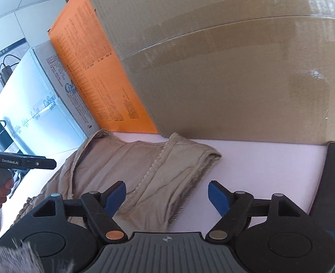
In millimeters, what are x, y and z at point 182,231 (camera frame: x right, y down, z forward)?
(15, 90, 153)

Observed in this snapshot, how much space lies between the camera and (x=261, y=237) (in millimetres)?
49

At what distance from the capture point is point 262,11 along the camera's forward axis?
0.10m

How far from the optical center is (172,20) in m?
0.15

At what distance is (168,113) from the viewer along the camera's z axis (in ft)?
0.80

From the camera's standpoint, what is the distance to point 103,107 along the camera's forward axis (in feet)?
1.15

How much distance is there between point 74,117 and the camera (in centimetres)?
36.0

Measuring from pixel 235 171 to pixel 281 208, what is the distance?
0.11m

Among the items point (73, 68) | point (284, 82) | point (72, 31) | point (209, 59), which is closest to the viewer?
point (284, 82)

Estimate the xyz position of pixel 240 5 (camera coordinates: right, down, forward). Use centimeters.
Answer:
(6.0, -10.7, 10.7)

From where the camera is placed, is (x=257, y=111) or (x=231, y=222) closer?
(x=231, y=222)

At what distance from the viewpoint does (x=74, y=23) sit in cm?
22.6

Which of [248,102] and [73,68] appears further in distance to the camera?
[73,68]

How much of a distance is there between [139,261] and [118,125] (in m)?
0.34

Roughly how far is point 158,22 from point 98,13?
9.3cm

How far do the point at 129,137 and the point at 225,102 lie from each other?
0.21 meters

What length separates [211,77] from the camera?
171mm

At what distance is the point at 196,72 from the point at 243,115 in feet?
0.23

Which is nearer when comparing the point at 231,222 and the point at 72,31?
the point at 231,222

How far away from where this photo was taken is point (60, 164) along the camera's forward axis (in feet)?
1.28

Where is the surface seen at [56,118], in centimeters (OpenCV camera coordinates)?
(-26.8, -4.6, 36.6)

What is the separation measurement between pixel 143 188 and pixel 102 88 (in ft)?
0.71

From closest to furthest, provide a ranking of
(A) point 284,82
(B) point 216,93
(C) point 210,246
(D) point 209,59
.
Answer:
(C) point 210,246, (A) point 284,82, (D) point 209,59, (B) point 216,93
